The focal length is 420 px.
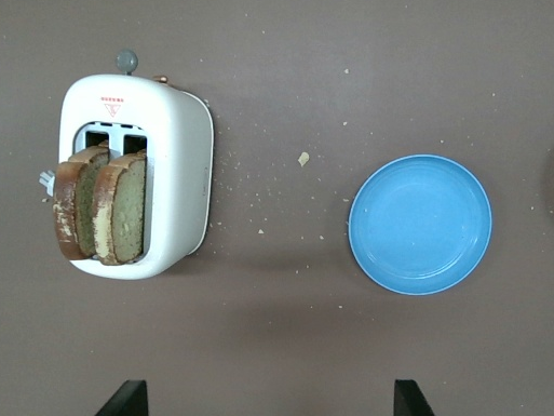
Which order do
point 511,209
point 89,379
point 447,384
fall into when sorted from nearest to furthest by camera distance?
point 511,209 < point 447,384 < point 89,379

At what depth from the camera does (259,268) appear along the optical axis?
2.040 feet

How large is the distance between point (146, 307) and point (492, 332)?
52.8 cm

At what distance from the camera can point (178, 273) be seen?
63.5cm

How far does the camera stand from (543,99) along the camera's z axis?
0.553m

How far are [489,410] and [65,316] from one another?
0.680 m

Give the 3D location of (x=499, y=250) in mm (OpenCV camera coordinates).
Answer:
(322, 61, 584)

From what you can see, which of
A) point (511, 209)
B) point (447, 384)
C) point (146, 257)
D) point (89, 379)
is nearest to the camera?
point (146, 257)

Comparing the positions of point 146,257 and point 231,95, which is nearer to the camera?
point 146,257

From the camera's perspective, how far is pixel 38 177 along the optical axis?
0.635 m

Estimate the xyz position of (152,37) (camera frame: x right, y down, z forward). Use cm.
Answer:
(-17.0, -23.3, 59.4)

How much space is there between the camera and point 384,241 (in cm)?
59.3

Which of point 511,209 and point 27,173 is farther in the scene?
point 27,173

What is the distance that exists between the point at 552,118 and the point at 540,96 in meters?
0.034

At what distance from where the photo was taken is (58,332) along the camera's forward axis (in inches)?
26.23

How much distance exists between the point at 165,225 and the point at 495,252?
456 millimetres

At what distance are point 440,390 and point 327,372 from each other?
0.177 metres

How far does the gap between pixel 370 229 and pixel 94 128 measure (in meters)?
0.373

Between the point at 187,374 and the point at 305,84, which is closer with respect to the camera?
the point at 305,84

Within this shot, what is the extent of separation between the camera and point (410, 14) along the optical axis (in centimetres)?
55.7

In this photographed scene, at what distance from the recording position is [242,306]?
0.632m

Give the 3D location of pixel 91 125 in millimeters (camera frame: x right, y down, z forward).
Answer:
(-196, -86, 456)

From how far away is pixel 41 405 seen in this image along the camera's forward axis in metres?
0.687
